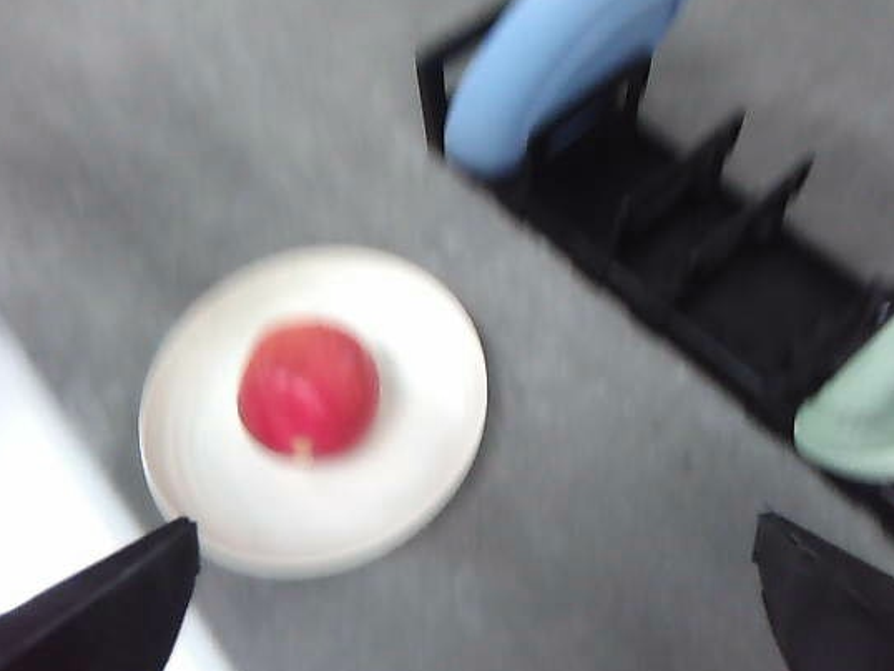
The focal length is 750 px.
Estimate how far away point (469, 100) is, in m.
0.408
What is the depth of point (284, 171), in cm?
56.4
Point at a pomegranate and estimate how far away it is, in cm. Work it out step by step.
Position in the image: (306, 389)
Edge pixels: (300, 458), (319, 321)
Apparent span = √((319 − 300)² + (458 − 321)²) = 138 px
Physical span ≈ 7.4 cm
Depth = focal length × physical span ÷ apparent span = 750 × 7.4 ÷ 138 = 40.2 cm
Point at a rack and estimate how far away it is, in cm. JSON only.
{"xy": [713, 283], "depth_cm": 48.3}
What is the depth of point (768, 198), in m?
0.441
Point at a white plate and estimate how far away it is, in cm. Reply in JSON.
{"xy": [414, 447], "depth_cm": 44.4}
